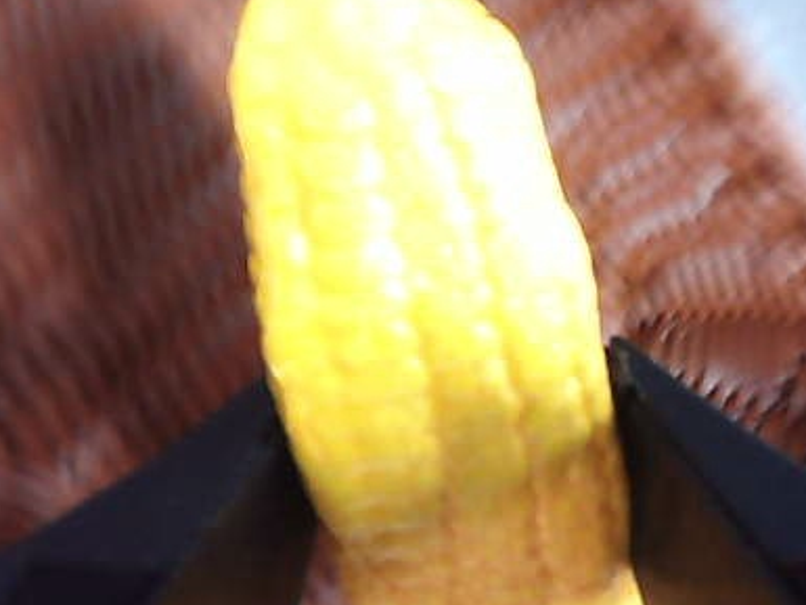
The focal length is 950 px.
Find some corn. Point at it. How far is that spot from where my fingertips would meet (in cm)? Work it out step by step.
Where the fingertips would meet: pixel (467, 369), depth ≈ 13.3 cm
Corn: pixel (423, 325), depth ≈ 11.4 cm
Ahead = object depth - fingertip depth = 11.4 - 13.3 = -1.9 cm
Right of the fingertips ≈ -0.5 cm
Down from the fingertips ≈ -0.9 cm
Distance = √(ahead² + right² + down²) = √((-1.9)² + (-0.5)² + (-0.9)²) = 2.2 cm
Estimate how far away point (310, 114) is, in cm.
11.1
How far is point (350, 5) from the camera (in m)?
0.114
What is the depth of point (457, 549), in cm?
12.4
